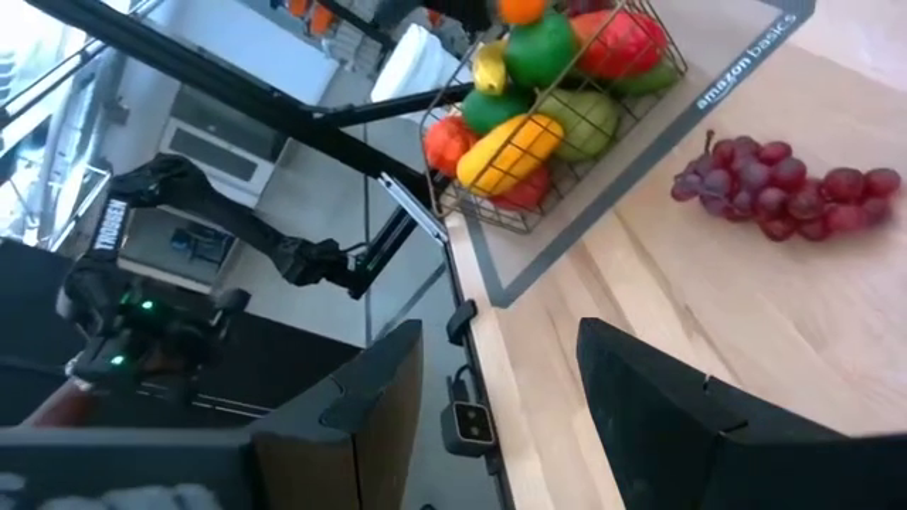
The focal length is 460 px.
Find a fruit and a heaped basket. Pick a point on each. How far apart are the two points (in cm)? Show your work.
Fruit: at (543, 44), depth ≈ 41.7 cm
Heaped basket: at (517, 142), depth ≈ 44.6 cm
Gap across the image ≈ 8.5 cm
Depth gap = 44.6 − 41.7 = 2.9 cm
Straight-line distance = √(gap across the image² + depth gap²) = √(8.5² + 2.9²) = 9.0 cm
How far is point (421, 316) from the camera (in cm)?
236.7
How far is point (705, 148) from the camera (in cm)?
38.5
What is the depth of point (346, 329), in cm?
311.4
